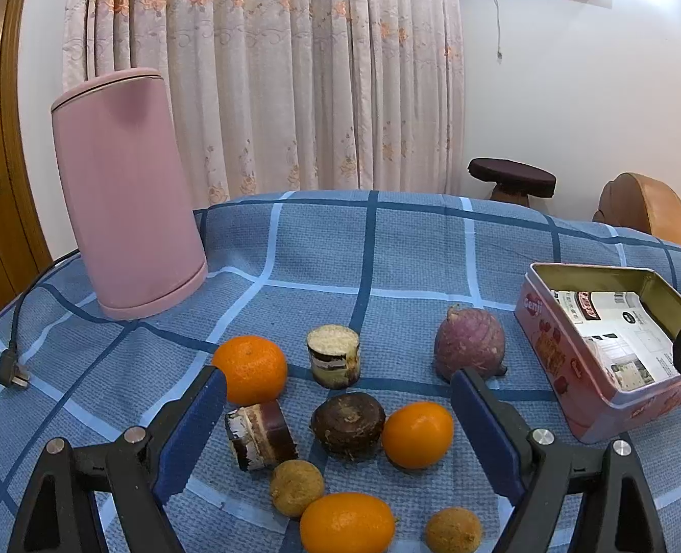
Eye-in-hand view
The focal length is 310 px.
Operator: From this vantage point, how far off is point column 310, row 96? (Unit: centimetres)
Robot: 109.4 centimetres.
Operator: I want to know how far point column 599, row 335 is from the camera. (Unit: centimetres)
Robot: 21.2 centimetres.
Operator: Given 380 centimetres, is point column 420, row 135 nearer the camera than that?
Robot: Yes.
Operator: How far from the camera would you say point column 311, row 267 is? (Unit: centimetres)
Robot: 31.5 centimetres.
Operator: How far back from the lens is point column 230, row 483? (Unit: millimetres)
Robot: 131 millimetres.
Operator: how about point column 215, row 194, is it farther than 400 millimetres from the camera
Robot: Yes.
